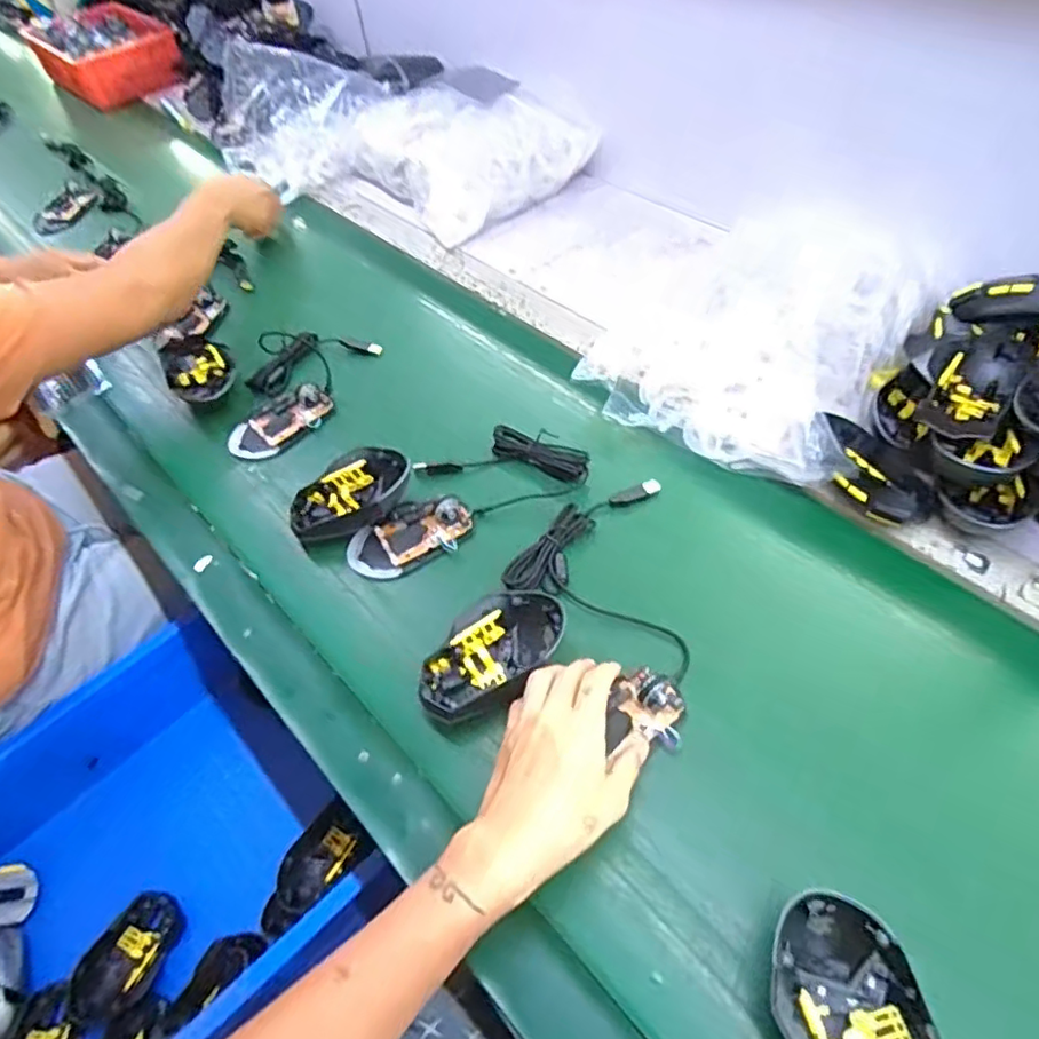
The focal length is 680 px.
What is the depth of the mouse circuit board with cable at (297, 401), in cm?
72.5
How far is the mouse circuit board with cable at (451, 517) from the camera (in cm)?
62.0
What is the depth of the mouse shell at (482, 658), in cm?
51.1
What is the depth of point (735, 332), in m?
0.641
